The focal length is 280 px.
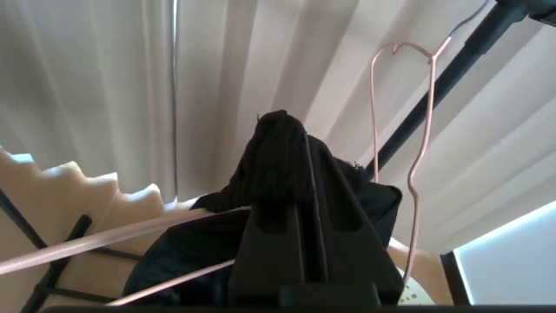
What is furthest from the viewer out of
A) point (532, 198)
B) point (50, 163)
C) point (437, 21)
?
point (50, 163)

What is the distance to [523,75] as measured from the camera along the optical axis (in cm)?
61.7

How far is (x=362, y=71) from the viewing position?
709mm

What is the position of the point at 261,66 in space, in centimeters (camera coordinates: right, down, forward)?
(-3.9, -24.1, 74.1)

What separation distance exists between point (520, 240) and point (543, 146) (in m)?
0.524

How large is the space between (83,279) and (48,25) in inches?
34.24

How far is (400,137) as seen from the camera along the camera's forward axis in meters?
0.376

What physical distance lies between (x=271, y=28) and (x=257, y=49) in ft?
0.232

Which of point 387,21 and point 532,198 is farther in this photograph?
point 532,198

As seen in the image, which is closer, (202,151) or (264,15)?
(264,15)

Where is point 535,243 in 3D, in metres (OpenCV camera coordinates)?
(0.958, 0.319, 1.010)

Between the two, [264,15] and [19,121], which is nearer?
[264,15]

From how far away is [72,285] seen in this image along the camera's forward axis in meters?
1.007

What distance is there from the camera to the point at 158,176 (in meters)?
1.155

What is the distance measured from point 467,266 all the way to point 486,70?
3.416 ft

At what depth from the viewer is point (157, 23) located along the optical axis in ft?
2.168

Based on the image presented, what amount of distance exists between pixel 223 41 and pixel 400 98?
497mm

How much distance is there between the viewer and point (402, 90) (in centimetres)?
74.5

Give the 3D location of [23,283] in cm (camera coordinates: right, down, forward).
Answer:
(-89.4, 44.6, 97.6)

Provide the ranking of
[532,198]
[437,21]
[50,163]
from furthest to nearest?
1. [50,163]
2. [532,198]
3. [437,21]

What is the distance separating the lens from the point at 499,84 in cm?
64.3

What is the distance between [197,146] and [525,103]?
3.202 ft

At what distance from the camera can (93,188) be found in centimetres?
124.9
